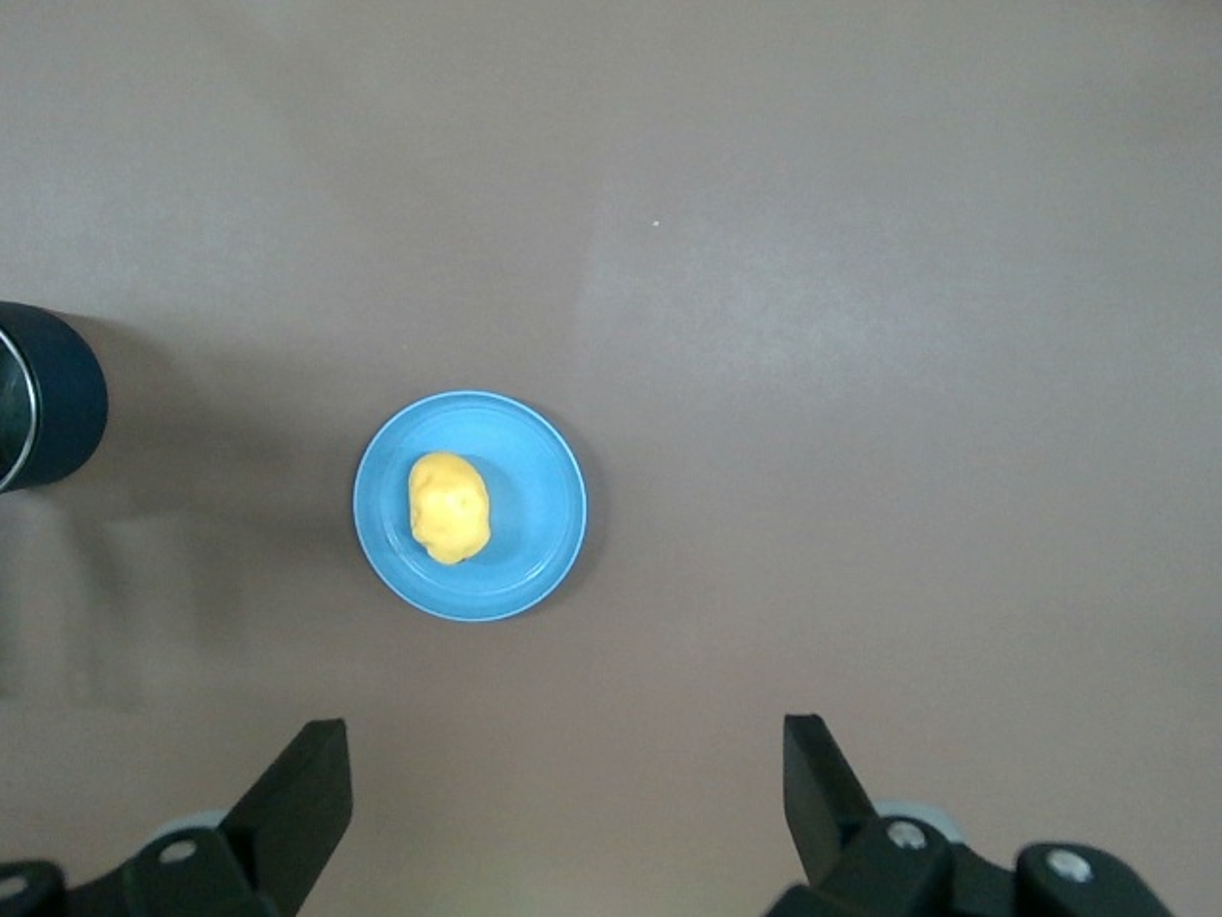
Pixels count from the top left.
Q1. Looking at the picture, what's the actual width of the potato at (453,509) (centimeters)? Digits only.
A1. 6.4

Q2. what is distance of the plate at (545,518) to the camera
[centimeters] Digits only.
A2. 63.1

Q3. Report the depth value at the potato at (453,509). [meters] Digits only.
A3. 0.587

